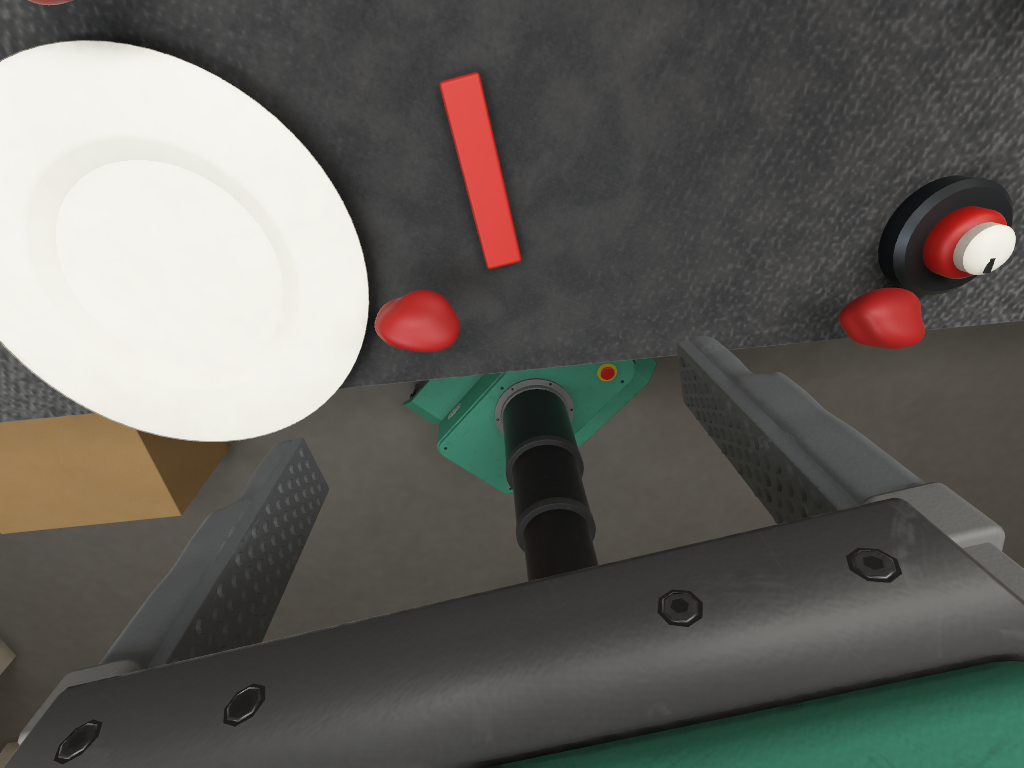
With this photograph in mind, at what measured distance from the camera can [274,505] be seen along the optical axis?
0.128 meters

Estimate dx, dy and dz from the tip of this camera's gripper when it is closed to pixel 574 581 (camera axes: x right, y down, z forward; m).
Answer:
(0.013, 0.014, -0.090)

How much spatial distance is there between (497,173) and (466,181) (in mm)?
26

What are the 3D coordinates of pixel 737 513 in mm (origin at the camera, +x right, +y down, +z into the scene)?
(793, 456, 1802)

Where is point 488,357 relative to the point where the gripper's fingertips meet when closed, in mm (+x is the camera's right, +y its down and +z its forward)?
(-18, -37, 360)

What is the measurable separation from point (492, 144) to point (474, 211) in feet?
0.177

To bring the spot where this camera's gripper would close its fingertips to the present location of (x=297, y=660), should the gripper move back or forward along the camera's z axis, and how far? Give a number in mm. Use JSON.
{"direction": "back", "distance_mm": 90}

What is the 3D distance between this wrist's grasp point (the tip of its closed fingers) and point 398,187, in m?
0.342

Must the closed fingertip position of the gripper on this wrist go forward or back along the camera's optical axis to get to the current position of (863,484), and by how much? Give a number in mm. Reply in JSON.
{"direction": "back", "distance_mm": 72}

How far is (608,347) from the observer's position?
515mm

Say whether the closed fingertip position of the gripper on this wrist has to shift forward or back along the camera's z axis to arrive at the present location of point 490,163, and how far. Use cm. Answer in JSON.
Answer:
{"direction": "forward", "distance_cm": 26.5}

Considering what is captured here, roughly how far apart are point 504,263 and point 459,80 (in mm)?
145

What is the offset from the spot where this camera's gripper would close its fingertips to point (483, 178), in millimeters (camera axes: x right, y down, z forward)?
(-18, -180, 270)

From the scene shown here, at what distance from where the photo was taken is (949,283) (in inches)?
18.68

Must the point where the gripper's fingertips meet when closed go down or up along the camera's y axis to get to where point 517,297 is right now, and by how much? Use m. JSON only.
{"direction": "up", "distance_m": 0.092}

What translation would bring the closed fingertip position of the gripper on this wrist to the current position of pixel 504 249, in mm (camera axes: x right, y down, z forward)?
(-1, -129, 299)

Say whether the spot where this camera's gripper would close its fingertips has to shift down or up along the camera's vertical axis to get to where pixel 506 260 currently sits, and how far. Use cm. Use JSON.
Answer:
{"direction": "up", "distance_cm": 12.0}

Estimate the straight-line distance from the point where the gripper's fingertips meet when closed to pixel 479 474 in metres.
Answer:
1.225

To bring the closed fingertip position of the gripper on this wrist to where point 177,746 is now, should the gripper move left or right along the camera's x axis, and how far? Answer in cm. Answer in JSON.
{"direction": "left", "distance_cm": 3.1}

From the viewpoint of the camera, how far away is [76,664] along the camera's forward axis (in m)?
1.985
